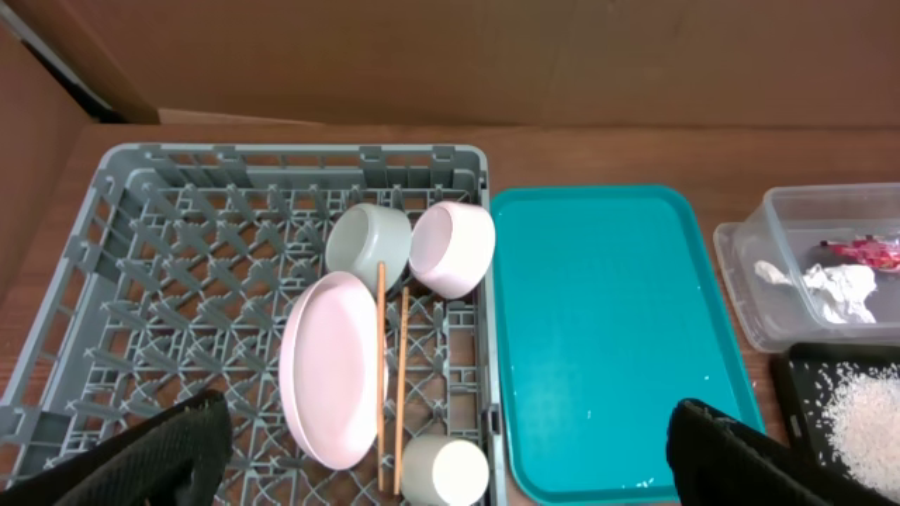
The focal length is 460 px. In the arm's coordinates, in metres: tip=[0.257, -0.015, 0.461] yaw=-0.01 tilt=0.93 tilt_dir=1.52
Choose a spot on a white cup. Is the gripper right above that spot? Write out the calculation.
White cup: at (446, 472)
Where the gripper would land: (428, 472)
Offset right in the picture ~ 0.016 m
Offset up in the picture ~ 0.000 m
Picture right, in the arm's axes = (cos(yaw), sin(yaw)) = (cos(-0.01), sin(-0.01)) = (1.000, -0.010)
Picture up, in the arm's axes = (-sin(yaw), cos(yaw)) = (0.010, 1.000)
Move = offset right * picture right + offset up * picture up = 0.016 * (1.000, -0.010) + 0.000 * (0.010, 1.000) = (0.016, 0.000) m
Target = tip + move = (0.257, -0.015) + (0.016, 0.000) = (0.273, -0.015) m
Length of the move = sqrt(0.016**2 + 0.000**2) = 0.016 m
Lined up (within 0.02 m)? 0.016 < 0.02, so yes
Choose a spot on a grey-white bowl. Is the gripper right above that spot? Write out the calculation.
Grey-white bowl: at (370, 239)
Where the gripper would land: (428, 472)
Offset right in the picture ~ -0.070 m
Offset up in the picture ~ 0.229 m
Picture right, in the arm's axes = (cos(yaw), sin(yaw)) = (cos(-0.01), sin(-0.01)) = (1.000, -0.010)
Picture up, in the arm's axes = (-sin(yaw), cos(yaw)) = (0.010, 1.000)
Move = offset right * picture right + offset up * picture up = -0.070 * (1.000, -0.010) + 0.229 * (0.010, 1.000) = (-0.068, 0.230) m
Target = tip + move = (0.257, -0.015) + (-0.068, 0.230) = (0.189, 0.215) m
Length of the move = sqrt((-0.068)**2 + 0.230**2) = 0.240 m
Lined up (within 0.02 m)? 0.240 >= 0.02, so no
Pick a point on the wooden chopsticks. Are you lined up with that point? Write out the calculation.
Wooden chopsticks: at (401, 373)
Where the gripper would land: (428, 472)
Offset right in the picture ~ -0.033 m
Offset up in the picture ~ 0.105 m
Picture right, in the arm's axes = (cos(yaw), sin(yaw)) = (cos(-0.01), sin(-0.01)) = (1.000, -0.010)
Picture up, in the arm's axes = (-sin(yaw), cos(yaw)) = (0.010, 1.000)
Move = offset right * picture right + offset up * picture up = -0.033 * (1.000, -0.010) + 0.105 * (0.010, 1.000) = (-0.032, 0.105) m
Target = tip + move = (0.257, -0.015) + (-0.032, 0.105) = (0.225, 0.090) m
Length of the move = sqrt((-0.032)**2 + 0.105**2) = 0.110 m
Lined up (within 0.02 m)? 0.110 >= 0.02, so no
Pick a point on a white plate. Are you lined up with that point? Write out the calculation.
White plate: at (335, 368)
Where the gripper would land: (428, 472)
Offset right in the picture ~ -0.095 m
Offset up in the picture ~ 0.092 m
Picture right, in the arm's axes = (cos(yaw), sin(yaw)) = (cos(-0.01), sin(-0.01)) = (1.000, -0.010)
Picture up, in the arm's axes = (-sin(yaw), cos(yaw)) = (0.010, 1.000)
Move = offset right * picture right + offset up * picture up = -0.095 * (1.000, -0.010) + 0.092 * (0.010, 1.000) = (-0.094, 0.093) m
Target = tip + move = (0.257, -0.015) + (-0.094, 0.093) = (0.163, 0.078) m
Length of the move = sqrt((-0.094)**2 + 0.093**2) = 0.132 m
Lined up (within 0.02 m)? 0.132 >= 0.02, so no
